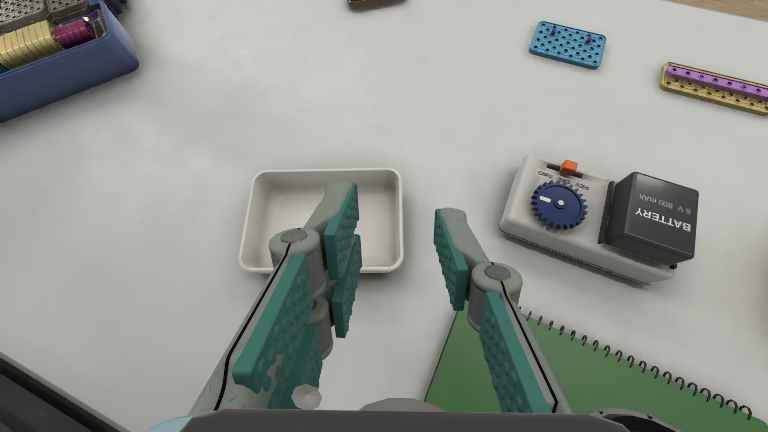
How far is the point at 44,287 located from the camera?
0.902ft

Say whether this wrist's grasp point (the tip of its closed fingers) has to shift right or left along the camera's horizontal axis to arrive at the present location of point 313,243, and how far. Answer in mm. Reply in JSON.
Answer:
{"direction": "left", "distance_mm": 26}

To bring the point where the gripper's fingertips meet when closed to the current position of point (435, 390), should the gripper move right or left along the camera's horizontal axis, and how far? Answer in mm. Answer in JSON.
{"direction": "right", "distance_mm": 31}

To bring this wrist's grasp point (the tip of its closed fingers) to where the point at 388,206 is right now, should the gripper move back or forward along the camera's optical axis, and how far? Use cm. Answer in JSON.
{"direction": "forward", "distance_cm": 15.5}

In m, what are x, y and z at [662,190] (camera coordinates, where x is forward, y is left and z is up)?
(0.228, -0.202, 0.018)

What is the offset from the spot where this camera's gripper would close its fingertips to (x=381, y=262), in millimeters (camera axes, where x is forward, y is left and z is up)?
(136, 8, -27)

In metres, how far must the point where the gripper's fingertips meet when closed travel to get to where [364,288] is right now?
0.142

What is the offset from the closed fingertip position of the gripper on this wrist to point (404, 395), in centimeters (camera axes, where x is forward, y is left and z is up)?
(10.1, -1.0, -12.0)

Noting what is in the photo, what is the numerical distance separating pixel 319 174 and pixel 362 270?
9.5 cm

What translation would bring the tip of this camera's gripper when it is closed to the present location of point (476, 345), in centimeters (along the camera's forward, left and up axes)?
(10.1, -6.3, -8.3)

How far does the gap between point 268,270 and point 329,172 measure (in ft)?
0.314

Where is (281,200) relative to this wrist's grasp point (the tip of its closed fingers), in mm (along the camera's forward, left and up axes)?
(162, 101, 27)

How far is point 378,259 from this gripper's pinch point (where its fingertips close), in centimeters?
14.0

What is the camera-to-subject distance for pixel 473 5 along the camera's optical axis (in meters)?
0.388

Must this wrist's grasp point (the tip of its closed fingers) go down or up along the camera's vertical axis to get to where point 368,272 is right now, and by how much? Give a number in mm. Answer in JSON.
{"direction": "down", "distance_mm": 34}

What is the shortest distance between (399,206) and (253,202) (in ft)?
0.408

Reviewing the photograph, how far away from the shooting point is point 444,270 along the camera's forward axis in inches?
4.74

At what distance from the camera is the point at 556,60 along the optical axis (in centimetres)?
34.9

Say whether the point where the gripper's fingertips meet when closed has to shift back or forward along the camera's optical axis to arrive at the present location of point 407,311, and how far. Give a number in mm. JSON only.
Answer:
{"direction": "forward", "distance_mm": 123}

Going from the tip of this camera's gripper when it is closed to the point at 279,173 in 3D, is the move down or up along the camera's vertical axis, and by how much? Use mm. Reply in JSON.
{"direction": "up", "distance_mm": 50}
